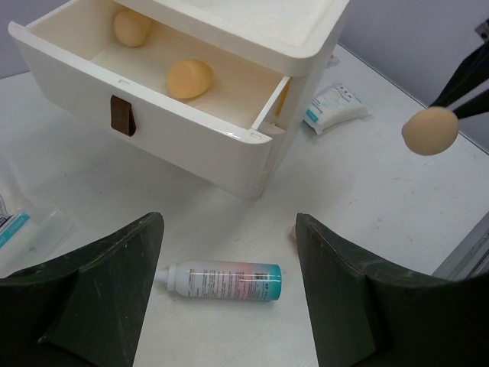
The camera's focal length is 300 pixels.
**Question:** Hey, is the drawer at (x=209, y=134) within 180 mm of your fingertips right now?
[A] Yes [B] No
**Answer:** A

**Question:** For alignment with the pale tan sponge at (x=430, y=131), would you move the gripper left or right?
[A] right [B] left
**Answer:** A

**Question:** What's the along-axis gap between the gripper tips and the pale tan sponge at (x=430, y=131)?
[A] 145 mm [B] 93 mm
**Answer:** B

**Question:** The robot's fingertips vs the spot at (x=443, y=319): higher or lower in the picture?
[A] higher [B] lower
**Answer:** A

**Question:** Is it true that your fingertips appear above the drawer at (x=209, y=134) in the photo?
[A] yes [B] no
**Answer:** B

